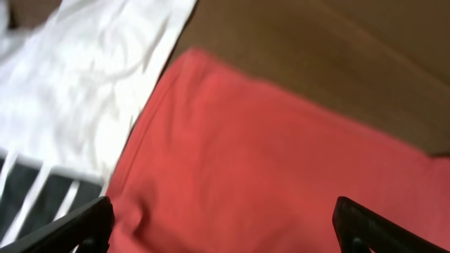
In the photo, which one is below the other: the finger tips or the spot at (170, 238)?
The spot at (170, 238).
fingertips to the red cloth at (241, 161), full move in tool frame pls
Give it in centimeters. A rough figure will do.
Right by 2 centimetres; down by 9 centimetres; forward by 16 centimetres.
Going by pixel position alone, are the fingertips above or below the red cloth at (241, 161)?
Below.
